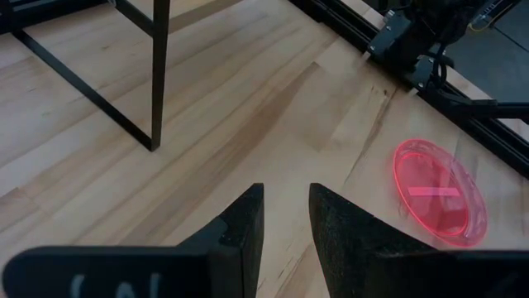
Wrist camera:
(1) how far is the black frame rail near column 31, row 13 in front of gripper along the direction its pointing
Solution: 8.8 inches
(2) how much do i slide the jaws over and up or down so they're lined up on the black frame rail near column 31, row 13
Solution: 10.4 inches to the left, 3.9 inches up
